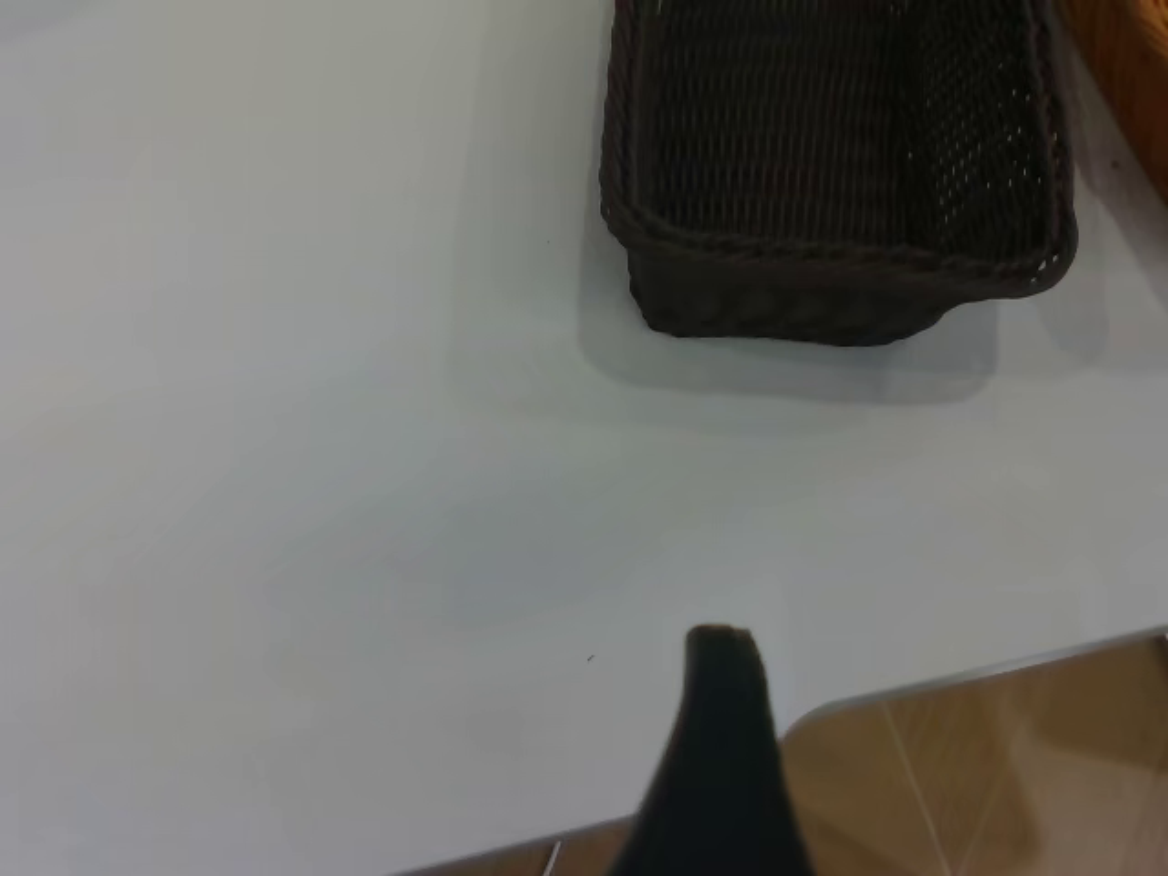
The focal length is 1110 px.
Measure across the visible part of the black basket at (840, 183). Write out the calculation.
Physical size ≈ 19.3 cm
Opposite edges: (599, 173), (1072, 173)
Size in pixels = 1072 − 599 = 473 px
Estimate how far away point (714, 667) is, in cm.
11.6
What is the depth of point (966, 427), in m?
0.535
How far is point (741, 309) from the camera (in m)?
0.515
